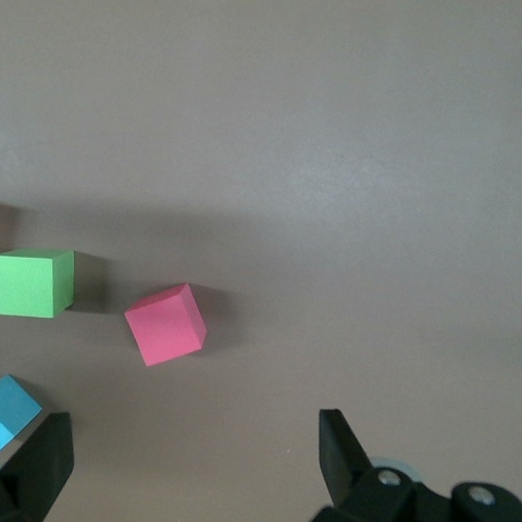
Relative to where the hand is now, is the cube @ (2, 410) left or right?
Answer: Left
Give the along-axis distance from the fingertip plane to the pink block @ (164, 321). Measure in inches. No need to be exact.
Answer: 10 inches
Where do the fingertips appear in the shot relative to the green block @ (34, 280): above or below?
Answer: Below
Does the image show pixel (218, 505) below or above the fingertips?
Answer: Below
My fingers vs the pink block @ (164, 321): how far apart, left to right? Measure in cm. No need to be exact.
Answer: Left 4 centimeters
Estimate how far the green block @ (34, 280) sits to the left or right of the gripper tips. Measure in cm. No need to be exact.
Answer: Left 17 centimeters
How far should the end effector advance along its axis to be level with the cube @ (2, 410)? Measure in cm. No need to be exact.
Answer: 28 centimeters
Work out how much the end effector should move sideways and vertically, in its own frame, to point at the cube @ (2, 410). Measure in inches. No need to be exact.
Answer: Left 9 inches and down 5 inches
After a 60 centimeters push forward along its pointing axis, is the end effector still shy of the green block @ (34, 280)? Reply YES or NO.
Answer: NO
